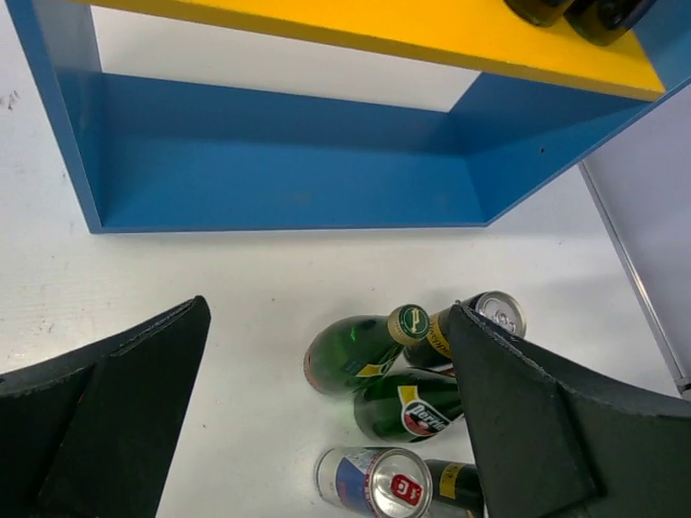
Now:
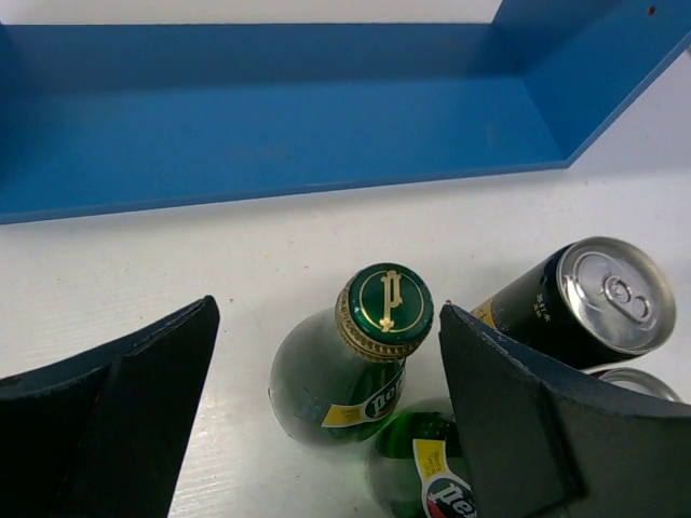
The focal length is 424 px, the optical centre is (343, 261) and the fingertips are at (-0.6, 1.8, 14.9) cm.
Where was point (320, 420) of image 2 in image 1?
[356, 372]
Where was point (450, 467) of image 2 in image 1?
[420, 397]
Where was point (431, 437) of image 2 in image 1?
[408, 384]
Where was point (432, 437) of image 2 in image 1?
[409, 384]
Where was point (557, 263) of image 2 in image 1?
[475, 304]
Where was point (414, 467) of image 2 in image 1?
[397, 399]
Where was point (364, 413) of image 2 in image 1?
[380, 370]
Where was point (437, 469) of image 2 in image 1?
[412, 398]
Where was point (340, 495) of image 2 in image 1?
[337, 424]
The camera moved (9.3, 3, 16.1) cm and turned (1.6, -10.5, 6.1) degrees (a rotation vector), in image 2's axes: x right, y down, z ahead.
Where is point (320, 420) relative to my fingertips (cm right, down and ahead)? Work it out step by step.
In image 1: (356, 372)
Lens distortion: small
Corrected for the turn = (356, 372) rotated by (-1.6, 10.5, -6.1) degrees = (448, 381)
Shift in x = 448 − 320 = 128 px
Pixels from centre = 448 − 343 = 105 px
Depth = (focal length × move right − pixels from centre × move ahead) / shift = (424 × 9.3 − 105 × 16.1) / 128 = (3943.2 − 1690.5) / 128 = 2252.7 / 128 = 17.6 cm
Right of the camera = (x − centre x) × depth / focal length = (320 − 343) × 17.6 / 424 = -1.0 cm
Down from the camera = (y − centre y) × depth / focal length = (420 − 261) × 17.6 / 424 = 6.6 cm
Offset = (right, down, depth) − fingertips = (-1.0, 6.6, 17.6) − (-0.6, 1.8, 14.9) = (-0.4, 4.8, 2.7) cm
Is that point where the fingertips would close? no
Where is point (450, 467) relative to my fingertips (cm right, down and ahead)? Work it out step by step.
In image 1: (420, 397)
Lens distortion: small
Corrected for the turn = (420, 397) rotated by (-1.6, 10.5, -6.1) degrees = (521, 404)
Shift in x = 521 − 450 = 71 px
Pixels from centre = 521 − 343 = 178 px
Depth = (focal length × move right − pixels from centre × move ahead) / shift = (424 × 9.3 − 178 × 16.1) / 71 = (3943.2 − 2865.8) / 71 = 1077.4 / 71 = 15.2 cm
Right of the camera = (x − centre x) × depth / focal length = (450 − 343) × 15.2 / 424 = 3.8 cm
Down from the camera = (y − centre y) × depth / focal length = (467 − 261) × 15.2 / 424 = 7.4 cm
Offset = (right, down, depth) − fingertips = (3.8, 7.4, 15.2) − (-0.6, 1.8, 14.9) = (4.4, 5.6, 0.3) cm
Is that point where the fingertips would close? no
